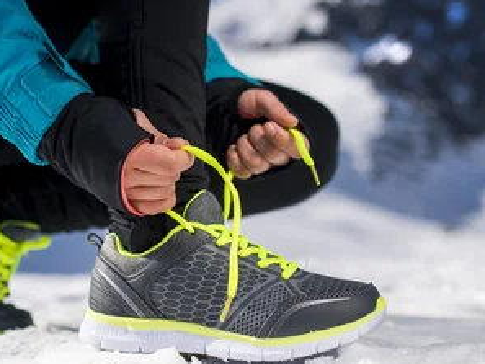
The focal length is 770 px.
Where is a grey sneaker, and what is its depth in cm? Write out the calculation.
Position in the image: (204, 302)
Opposite edges: (90, 283), (384, 315)
Size in the image = sqrt((384 - 90)^2 + (315 - 283)^2) = 296 px
Actual size ≈ 27.5 cm
Depth = focal length * actual size / size in the image = 770 * 27.5 / 296 = 71.5 cm
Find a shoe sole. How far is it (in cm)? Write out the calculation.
Position in the image: (218, 340)
Opposite edges: (80, 337), (371, 330)
Size in the image = sqrt((371 - 80)^2 + (337 - 330)^2) = 291 px
Actual size ≈ 26.9 cm
Depth = focal length * actual size / size in the image = 770 * 26.9 / 291 = 71.2 cm
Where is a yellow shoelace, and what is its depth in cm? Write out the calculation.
Position in the image: (237, 214)
Opposite edges: (224, 320), (293, 128)
Size in the image = sqrt((293 - 224)^2 + (320 - 128)^2) = 204 px
Actual size ≈ 19.5 cm
Depth = focal length * actual size / size in the image = 770 * 19.5 / 204 = 73.6 cm
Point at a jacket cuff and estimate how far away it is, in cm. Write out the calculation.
Position in the image: (93, 146)
Opposite edges: (80, 95), (111, 208)
Size in the image = sqrt((111 - 80)^2 + (208 - 95)^2) = 117 px
Actual size ≈ 9.6 cm
Depth = focal length * actual size / size in the image = 770 * 9.6 / 117 = 63.2 cm
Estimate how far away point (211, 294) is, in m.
0.713
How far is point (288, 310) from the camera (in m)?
0.708
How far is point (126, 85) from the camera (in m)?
0.757
